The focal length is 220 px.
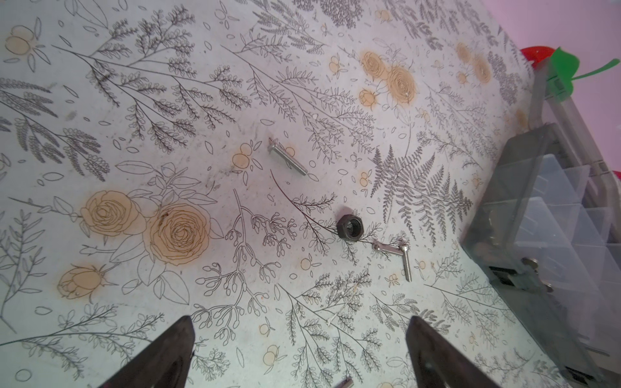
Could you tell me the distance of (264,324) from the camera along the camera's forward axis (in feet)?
0.534

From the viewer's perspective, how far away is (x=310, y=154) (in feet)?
0.634

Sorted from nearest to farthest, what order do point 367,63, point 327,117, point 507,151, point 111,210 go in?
point 111,210
point 327,117
point 367,63
point 507,151

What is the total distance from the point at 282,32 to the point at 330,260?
0.195m

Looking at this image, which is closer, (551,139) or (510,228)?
(510,228)

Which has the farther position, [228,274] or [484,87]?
[484,87]

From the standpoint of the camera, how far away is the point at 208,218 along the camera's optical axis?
0.157m

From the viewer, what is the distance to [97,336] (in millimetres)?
128

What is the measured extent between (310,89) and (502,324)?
340 millimetres

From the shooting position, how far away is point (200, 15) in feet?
0.559

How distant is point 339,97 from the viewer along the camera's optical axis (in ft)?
0.695

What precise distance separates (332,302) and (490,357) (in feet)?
0.720

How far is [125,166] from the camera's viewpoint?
0.466ft

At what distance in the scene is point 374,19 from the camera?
0.792ft

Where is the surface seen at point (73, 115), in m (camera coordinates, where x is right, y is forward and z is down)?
(-0.142, 0.135, -0.050)

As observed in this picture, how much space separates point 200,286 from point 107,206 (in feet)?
0.244

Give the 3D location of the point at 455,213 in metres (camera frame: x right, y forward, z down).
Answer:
(0.179, 0.256, 0.014)

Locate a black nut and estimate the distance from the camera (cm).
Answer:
(349, 228), 19.5 cm
